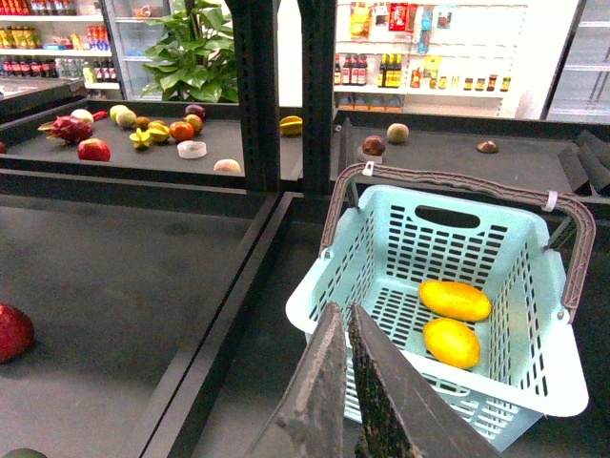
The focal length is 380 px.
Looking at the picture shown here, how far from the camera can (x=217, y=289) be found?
25.65 inches

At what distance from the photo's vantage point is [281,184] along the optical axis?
992mm

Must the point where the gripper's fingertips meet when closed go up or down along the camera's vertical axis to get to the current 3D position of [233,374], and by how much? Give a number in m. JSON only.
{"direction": "down", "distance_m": 0.187}

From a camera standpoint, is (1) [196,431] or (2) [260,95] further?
(2) [260,95]

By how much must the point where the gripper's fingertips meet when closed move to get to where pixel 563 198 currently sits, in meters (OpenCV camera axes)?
(0.267, -0.058, 0.299)

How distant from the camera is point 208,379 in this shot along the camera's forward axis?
0.510 meters

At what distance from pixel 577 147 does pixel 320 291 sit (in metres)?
1.475

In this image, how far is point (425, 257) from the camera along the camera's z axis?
0.698m

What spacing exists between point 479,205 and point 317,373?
63.1cm

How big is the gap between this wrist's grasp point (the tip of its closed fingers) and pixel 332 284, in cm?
41.6

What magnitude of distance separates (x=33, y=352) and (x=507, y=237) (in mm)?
789

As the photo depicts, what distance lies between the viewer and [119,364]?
1.904 feet

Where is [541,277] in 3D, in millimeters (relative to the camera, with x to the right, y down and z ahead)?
(303, 55, 482)

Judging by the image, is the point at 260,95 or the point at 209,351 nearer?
the point at 209,351

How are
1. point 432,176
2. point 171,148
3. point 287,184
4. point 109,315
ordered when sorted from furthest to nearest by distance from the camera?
point 171,148 > point 287,184 > point 109,315 > point 432,176

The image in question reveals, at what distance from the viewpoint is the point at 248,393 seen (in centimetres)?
53.5

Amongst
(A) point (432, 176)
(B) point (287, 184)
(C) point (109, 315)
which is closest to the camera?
(A) point (432, 176)

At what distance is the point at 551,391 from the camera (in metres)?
0.357

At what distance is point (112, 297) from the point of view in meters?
0.717

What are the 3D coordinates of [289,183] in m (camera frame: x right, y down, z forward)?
(-0.040, -0.131, 1.000)

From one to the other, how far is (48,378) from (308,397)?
0.652m

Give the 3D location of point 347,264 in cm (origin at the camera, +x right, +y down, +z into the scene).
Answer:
(6.4, 4.6, 56.7)

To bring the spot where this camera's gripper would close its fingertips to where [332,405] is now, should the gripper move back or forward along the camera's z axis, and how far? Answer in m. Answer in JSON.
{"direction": "back", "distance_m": 0.037}

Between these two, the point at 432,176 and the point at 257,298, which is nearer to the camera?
the point at 432,176

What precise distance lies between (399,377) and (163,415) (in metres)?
0.478

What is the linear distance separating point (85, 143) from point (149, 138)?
24.3 cm

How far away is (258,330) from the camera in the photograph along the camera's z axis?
639 millimetres
